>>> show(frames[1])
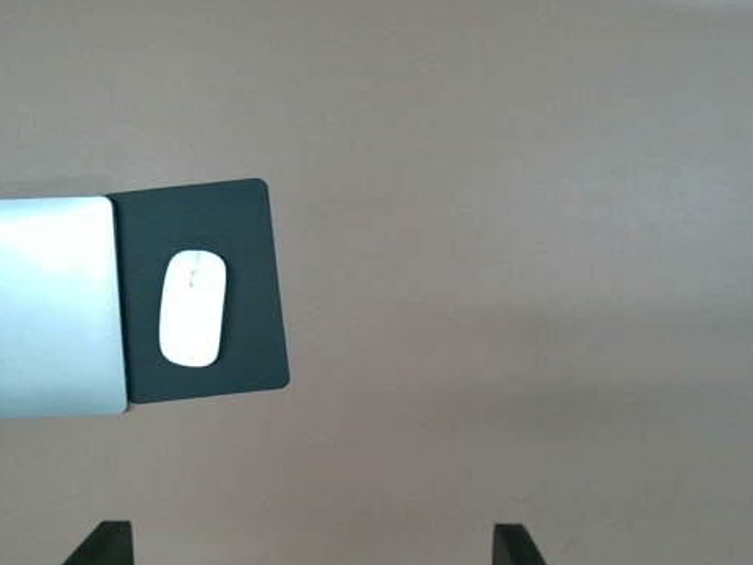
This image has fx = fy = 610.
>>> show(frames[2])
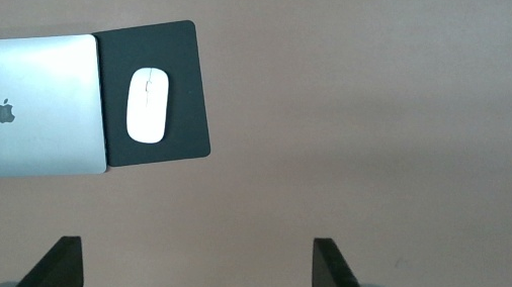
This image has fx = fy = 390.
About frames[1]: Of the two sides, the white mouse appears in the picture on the left.
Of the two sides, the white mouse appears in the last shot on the left.
